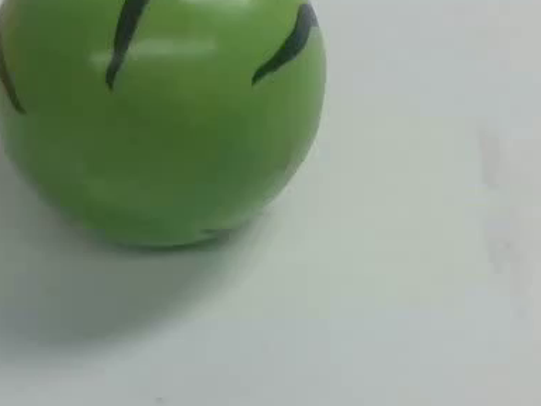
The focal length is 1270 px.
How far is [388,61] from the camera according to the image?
34.9cm

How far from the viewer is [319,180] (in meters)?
0.315

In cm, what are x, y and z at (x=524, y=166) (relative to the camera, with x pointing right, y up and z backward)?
(6.2, 0.9, -31.7)

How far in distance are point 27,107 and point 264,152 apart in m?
0.050

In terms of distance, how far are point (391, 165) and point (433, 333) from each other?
0.055m

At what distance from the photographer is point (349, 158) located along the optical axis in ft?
1.053

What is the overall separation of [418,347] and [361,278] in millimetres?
23

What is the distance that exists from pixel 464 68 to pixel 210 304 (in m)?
0.107

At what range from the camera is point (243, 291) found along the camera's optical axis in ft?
0.945

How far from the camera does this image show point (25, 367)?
0.272 meters

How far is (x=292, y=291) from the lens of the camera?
0.944 ft

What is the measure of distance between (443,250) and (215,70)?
78mm

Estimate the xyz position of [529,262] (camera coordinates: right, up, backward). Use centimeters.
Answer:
(5.9, -1.3, -29.4)

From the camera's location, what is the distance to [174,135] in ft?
0.830

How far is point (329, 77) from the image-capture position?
13.56 inches

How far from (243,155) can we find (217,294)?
0.042 m

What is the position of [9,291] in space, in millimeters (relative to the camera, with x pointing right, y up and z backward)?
(-60, -20, -288)

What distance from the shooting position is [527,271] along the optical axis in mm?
292
